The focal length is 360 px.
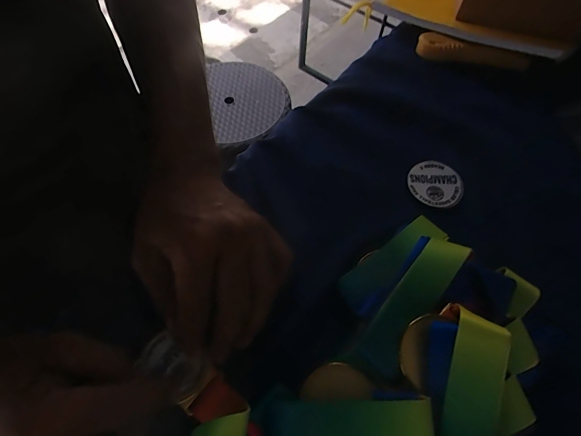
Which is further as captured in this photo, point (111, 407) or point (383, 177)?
point (383, 177)

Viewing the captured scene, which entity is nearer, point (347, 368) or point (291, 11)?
point (347, 368)

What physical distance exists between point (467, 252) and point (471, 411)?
0.313 ft

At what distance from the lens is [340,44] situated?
1700mm

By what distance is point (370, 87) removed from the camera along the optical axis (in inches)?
14.33

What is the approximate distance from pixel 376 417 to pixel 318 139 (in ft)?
0.76

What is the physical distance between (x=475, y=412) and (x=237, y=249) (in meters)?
0.16

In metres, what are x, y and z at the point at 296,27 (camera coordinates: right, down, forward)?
(0.034, -1.076, 2.007)

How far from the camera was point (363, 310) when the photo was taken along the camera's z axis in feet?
0.81

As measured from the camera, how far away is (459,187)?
0.31 metres

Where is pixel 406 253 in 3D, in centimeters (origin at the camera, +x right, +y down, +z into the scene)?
(8.4, 2.6, 25.7)

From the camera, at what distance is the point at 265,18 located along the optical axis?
82.50 inches

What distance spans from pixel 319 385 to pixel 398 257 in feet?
0.34

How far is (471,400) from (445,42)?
0.33 meters

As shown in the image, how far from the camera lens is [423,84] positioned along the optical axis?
0.36 metres

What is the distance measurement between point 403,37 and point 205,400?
1.305ft

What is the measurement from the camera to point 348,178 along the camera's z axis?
317 mm

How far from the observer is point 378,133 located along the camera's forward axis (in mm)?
340

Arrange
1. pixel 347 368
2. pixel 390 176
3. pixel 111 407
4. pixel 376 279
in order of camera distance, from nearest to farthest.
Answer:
pixel 111 407, pixel 347 368, pixel 376 279, pixel 390 176

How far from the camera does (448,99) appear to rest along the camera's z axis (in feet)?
1.16

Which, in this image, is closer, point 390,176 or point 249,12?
point 390,176

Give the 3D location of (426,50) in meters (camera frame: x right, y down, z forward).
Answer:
(0.141, -0.175, 0.371)

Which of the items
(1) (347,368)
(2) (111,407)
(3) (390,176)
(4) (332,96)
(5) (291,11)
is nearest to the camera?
(2) (111,407)
